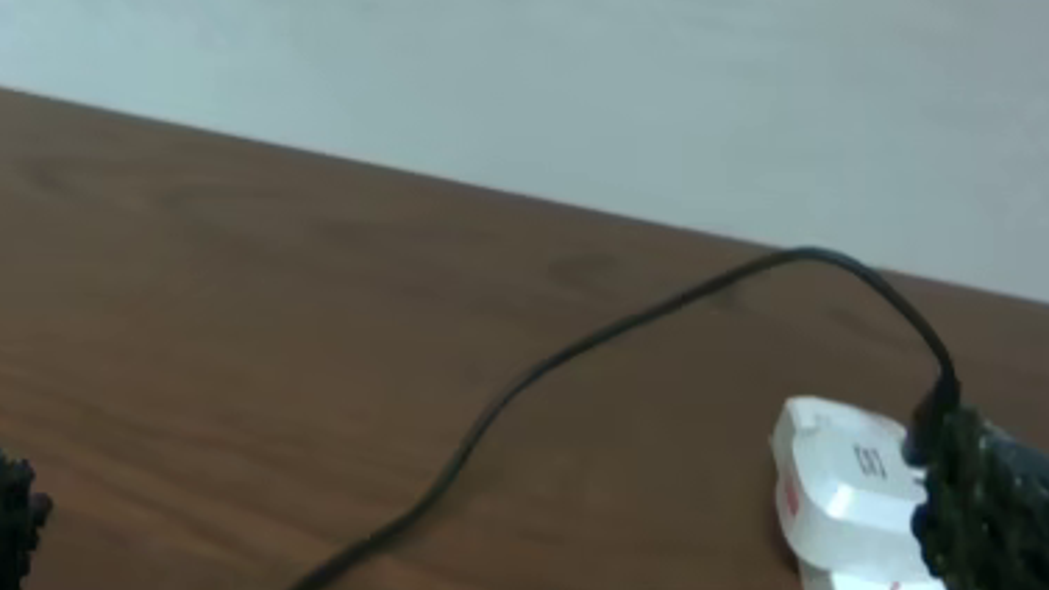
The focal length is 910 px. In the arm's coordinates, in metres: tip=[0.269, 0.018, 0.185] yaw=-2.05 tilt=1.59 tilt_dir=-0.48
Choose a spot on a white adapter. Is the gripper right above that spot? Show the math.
White adapter: at (852, 493)
Going straight down, the gripper lands: below the image
Offset right in the image ≈ 0.158 m
Offset up in the image ≈ 0.176 m
Image right, in the arm's axes = (cos(yaw), sin(yaw)) = (cos(-2.05), sin(-2.05)) = (-0.461, -0.887)
Image up, in the arm's axes = (-sin(yaw), cos(yaw)) = (0.887, -0.461)
Move = offset right * image right + offset up * image up = 0.158 * (-0.461, -0.887) + 0.176 * (0.887, -0.461) = (0.083, -0.221) m
Goal = tip + move = (0.269, 0.018) + (0.083, -0.221) = (0.352, -0.203) m
Distance to move = sqrt(0.083^2 + (-0.221)^2) = 0.236 m
Lined up (within 0.02 m)? 0.236 >= 0.02, so no
